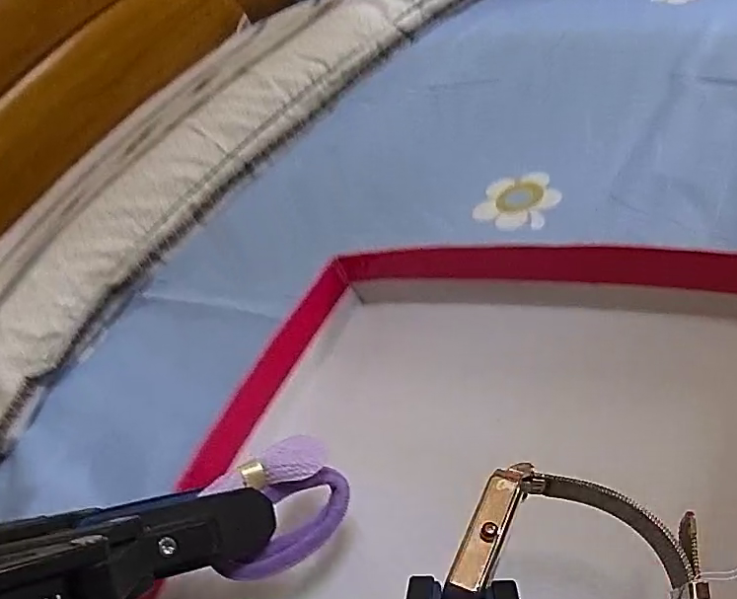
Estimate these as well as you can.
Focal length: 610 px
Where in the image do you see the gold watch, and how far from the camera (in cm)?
(501, 532), 11 cm
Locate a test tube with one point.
There isn't a test tube in this view.
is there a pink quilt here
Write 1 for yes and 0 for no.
0
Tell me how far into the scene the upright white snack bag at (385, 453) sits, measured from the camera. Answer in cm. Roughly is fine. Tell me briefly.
This photo doesn't show any upright white snack bag.
